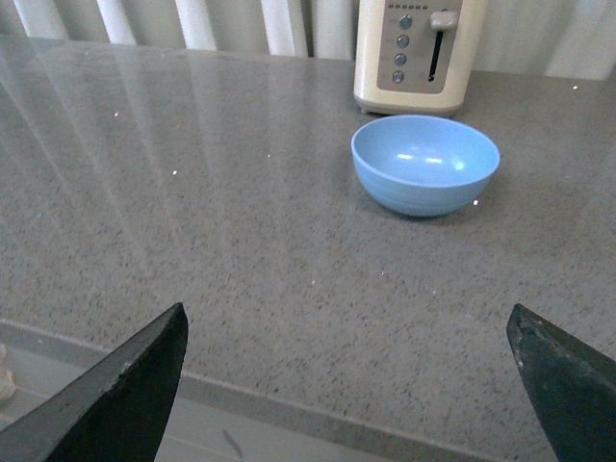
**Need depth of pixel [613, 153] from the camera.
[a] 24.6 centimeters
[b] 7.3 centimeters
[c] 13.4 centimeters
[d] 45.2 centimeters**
d

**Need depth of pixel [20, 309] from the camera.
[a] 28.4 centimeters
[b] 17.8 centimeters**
a

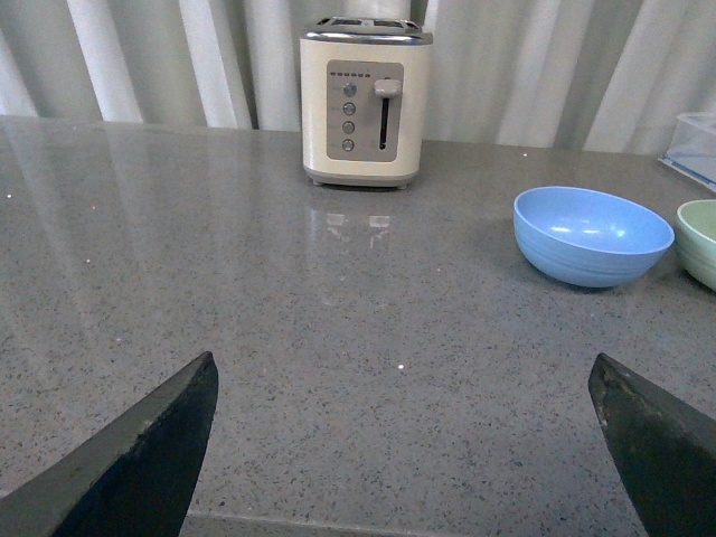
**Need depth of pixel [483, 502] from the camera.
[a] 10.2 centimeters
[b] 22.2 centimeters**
b

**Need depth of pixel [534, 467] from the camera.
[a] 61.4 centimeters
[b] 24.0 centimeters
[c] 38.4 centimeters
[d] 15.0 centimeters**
b

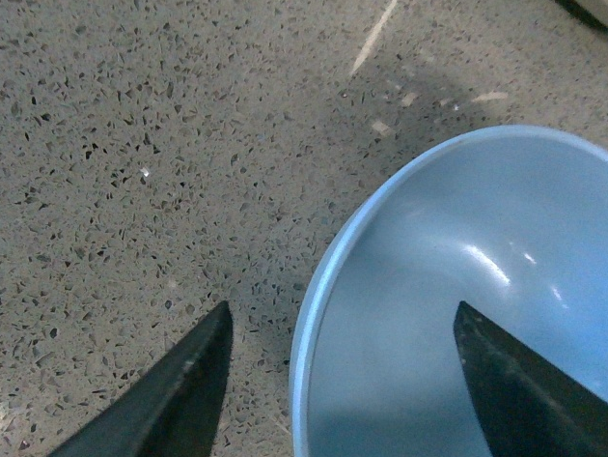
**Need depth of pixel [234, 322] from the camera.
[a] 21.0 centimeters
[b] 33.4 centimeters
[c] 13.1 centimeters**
c

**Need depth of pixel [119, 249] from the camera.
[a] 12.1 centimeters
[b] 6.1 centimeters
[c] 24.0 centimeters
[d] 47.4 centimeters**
a

